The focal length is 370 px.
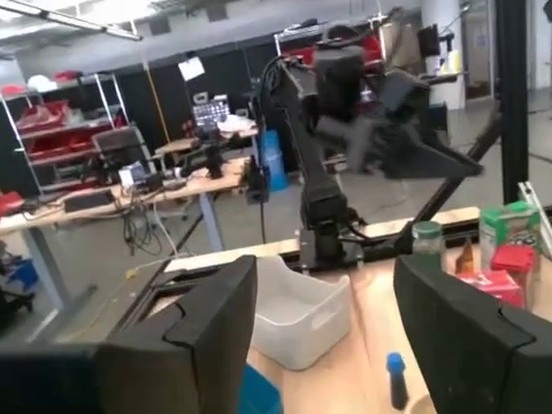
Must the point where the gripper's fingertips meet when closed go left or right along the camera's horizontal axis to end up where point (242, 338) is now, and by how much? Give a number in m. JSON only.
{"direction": "left", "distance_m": 0.023}

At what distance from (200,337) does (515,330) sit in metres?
0.053

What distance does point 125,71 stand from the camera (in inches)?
171.96

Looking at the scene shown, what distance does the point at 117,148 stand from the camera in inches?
140.76

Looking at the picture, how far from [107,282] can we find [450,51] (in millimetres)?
3837

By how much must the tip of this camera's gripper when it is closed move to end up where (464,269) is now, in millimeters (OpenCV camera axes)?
(218, 58, 340)

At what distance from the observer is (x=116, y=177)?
2.556 m

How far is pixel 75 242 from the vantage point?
431.4 cm

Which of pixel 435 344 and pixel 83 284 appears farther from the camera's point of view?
pixel 83 284

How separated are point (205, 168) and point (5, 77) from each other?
3813 mm

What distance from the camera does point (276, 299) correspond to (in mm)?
655

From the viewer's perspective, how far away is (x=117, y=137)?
3555 mm

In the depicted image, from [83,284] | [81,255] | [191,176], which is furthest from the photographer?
[81,255]

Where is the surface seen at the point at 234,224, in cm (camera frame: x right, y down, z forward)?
(-40.5, 17.4, 367.1)

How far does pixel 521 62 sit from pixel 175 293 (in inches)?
30.07

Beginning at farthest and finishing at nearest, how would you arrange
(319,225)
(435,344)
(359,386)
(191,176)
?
(191,176) > (319,225) > (359,386) > (435,344)

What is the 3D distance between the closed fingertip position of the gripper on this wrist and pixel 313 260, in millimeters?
644

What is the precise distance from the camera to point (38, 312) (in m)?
2.795

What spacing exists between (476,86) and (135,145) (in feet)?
12.263

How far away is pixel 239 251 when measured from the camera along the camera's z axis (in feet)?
2.960

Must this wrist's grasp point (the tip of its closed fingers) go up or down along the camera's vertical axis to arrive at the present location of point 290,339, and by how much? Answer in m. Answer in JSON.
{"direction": "down", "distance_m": 0.147}

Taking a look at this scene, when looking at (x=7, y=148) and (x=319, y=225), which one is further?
(x=7, y=148)

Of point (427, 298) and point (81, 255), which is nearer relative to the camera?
point (427, 298)

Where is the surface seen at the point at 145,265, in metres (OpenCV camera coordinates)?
(-1.113, 0.497, 3.236)

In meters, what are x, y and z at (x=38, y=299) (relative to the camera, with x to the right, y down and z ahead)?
(-1.854, 0.725, 2.977)

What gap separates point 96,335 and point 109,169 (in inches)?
43.93

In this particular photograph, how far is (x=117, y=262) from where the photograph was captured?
11.204 feet
